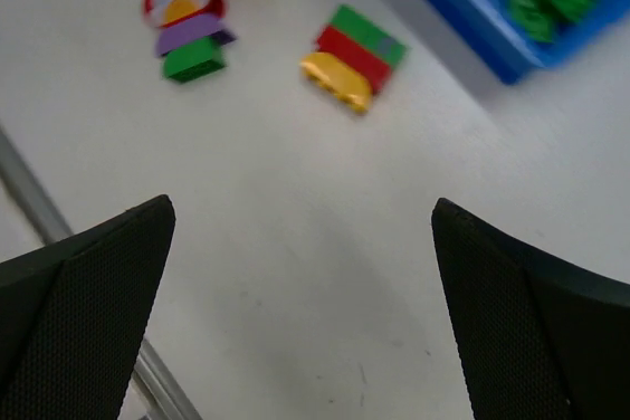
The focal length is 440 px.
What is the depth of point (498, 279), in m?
0.094
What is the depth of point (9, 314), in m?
0.072
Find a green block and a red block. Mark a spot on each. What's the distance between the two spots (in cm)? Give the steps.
Green block: pixel (199, 57), depth ≈ 35.9 cm
Red block: pixel (333, 43), depth ≈ 33.8 cm
Gap in the image plane ≈ 11.0 cm
Depth gap = 35.9 − 33.8 = 2.1 cm
Distance = √(gap in the image plane² + depth gap²) = √(11.0² + 2.1²) = 11.2 cm
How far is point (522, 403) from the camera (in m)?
0.084
